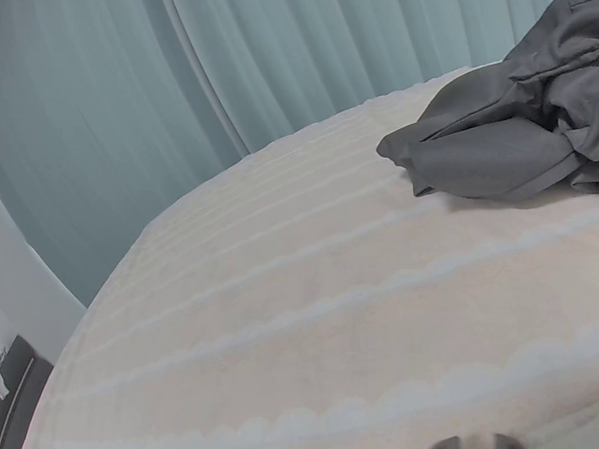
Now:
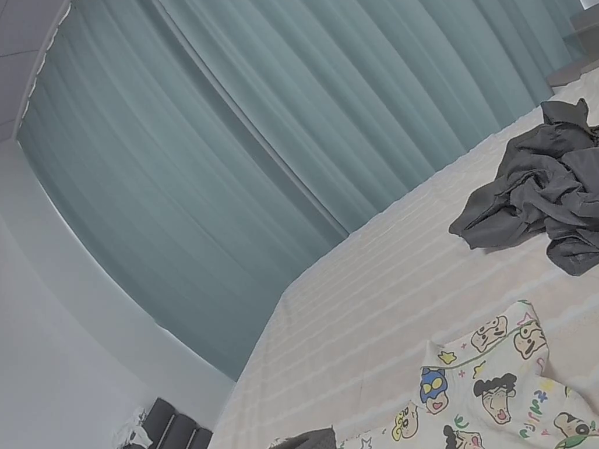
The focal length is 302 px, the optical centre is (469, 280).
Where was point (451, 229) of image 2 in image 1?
[384, 148]
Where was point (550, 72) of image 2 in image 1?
hidden
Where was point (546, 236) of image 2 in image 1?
out of view
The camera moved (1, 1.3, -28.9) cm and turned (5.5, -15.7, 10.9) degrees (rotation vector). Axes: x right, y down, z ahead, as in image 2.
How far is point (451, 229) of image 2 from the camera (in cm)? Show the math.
In image 1: (384, 148)
Lens distortion: too large to triangulate
Estimated depth ~ 56.0 cm
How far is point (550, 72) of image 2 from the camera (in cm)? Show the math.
In image 1: hidden, so can't triangulate
Estimated depth ~ 135.1 cm
